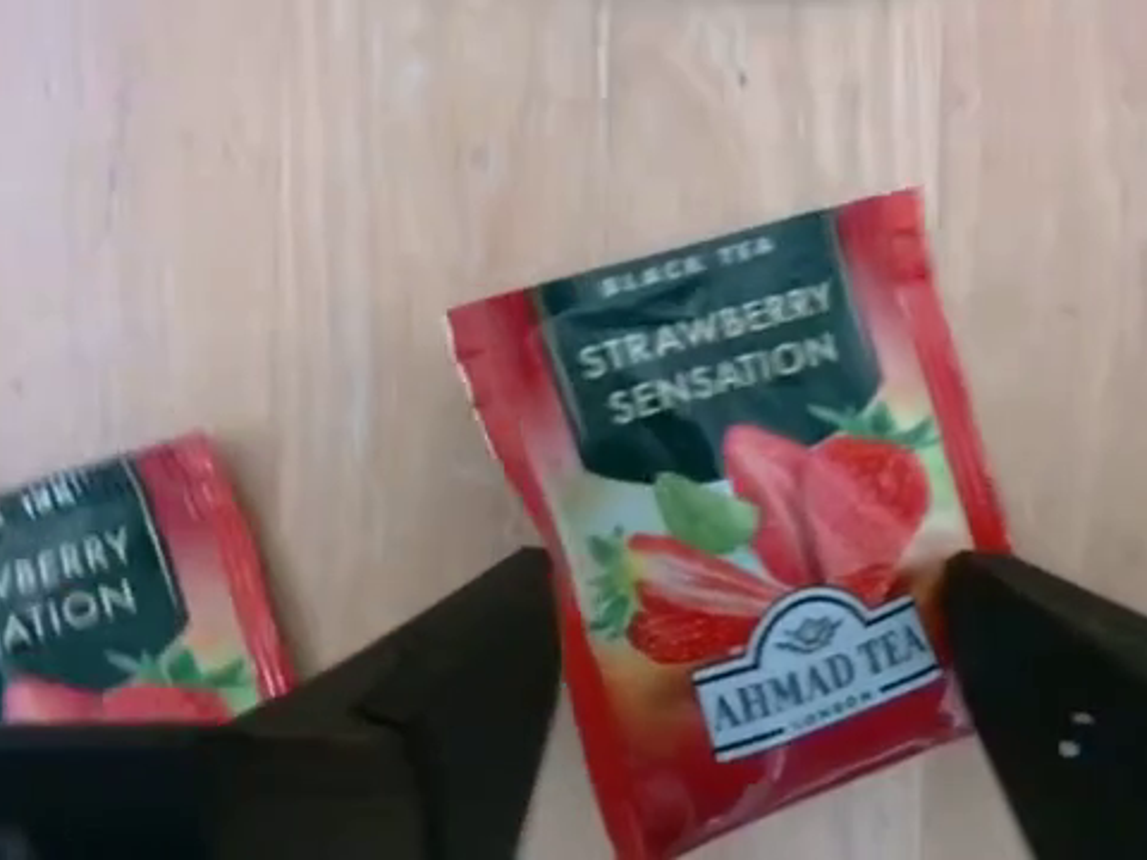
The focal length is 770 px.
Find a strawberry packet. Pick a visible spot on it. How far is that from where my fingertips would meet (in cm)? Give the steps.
Where the fingertips would meet: pixel (756, 559), depth: about 10.9 cm
Strawberry packet: pixel (715, 383), depth: about 9.4 cm
Forward = object depth - fingertip depth = 9.4 - 10.9 = -1.5 cm
Right of the fingertips: about -0.6 cm
Down from the fingertips: about -2.4 cm
Total distance = sqrt(forward^2 + right^2 + down^2) = sqrt((-1.5)^2 + (-0.6)^2 + (-2.4)^2) = 2.9 cm
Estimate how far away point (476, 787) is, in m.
0.070
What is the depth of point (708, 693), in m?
0.095
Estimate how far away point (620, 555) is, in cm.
9.4
